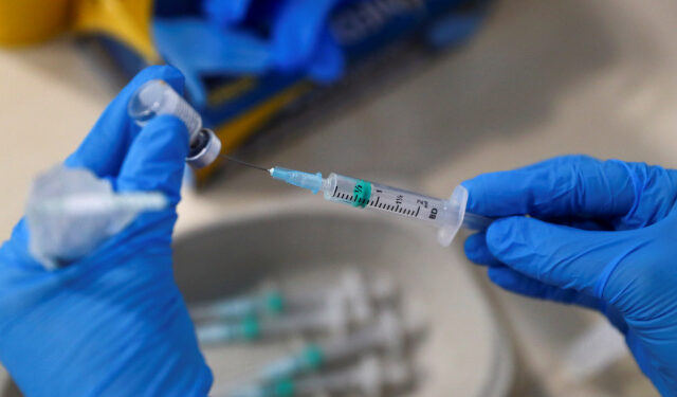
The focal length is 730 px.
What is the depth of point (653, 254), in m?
0.23
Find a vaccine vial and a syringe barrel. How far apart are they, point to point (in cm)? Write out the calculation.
Vaccine vial: at (180, 109), depth ~ 22.4 cm
Syringe barrel: at (400, 202), depth ~ 24.1 cm
Gap in the image plane ~ 7.5 cm
Depth gap = 24.1 - 22.4 = 1.7 cm
Distance = sqrt(gap in the image plane**2 + depth gap**2) = sqrt(7.5**2 + 1.7**2) = 7.7 cm
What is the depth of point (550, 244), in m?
0.23
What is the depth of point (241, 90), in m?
0.33
